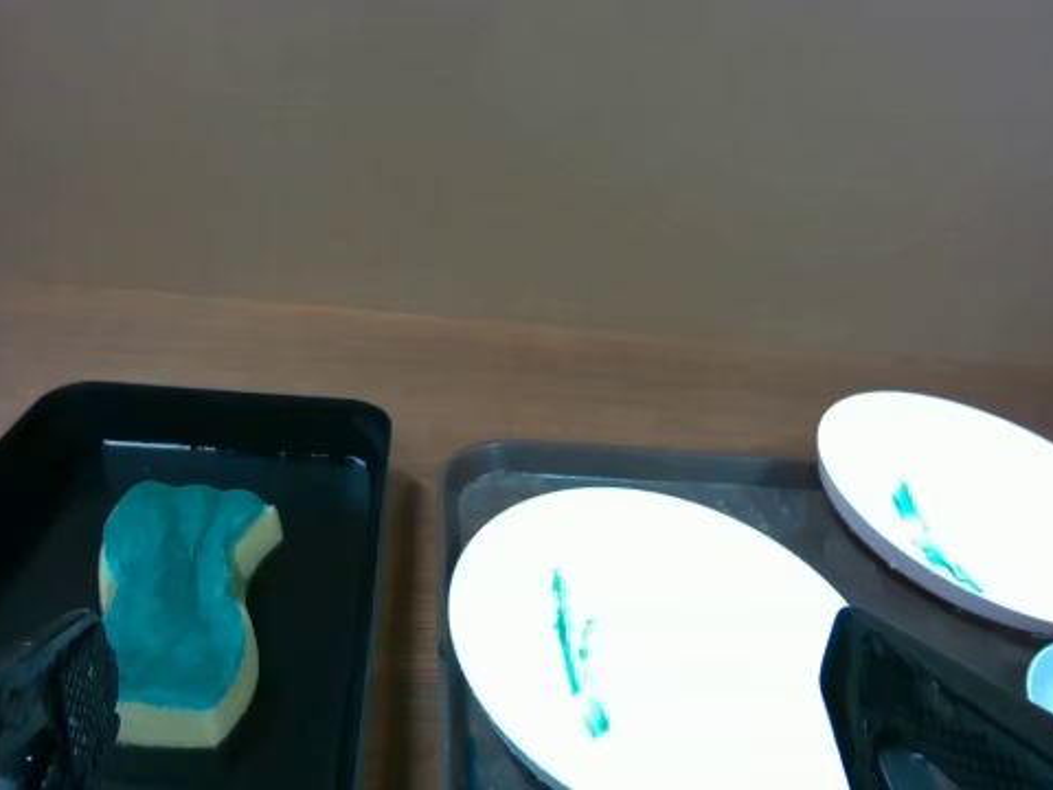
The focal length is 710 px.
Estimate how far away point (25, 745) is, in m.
0.079
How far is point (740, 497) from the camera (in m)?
0.428
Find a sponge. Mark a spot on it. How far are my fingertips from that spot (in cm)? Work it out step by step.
Where the fingertips would meet: pixel (462, 649), depth ≈ 9.5 cm
Sponge: pixel (194, 534), depth ≈ 30.8 cm
Ahead = object depth - fingertip depth = 30.8 - 9.5 = 21.3 cm
Right of the fingertips ≈ -11.9 cm
Down from the fingertips ≈ 2.6 cm
Total distance = √(ahead² + right² + down²) = √(21.3² + (-11.9)² + 2.6²) = 24.5 cm
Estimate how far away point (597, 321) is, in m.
0.631
